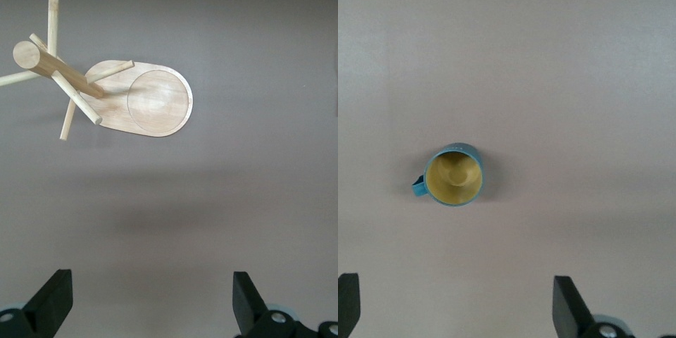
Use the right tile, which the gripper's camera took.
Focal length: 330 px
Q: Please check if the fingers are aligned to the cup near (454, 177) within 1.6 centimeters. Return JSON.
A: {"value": false}
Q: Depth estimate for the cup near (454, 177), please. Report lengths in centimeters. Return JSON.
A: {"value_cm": 55.6}
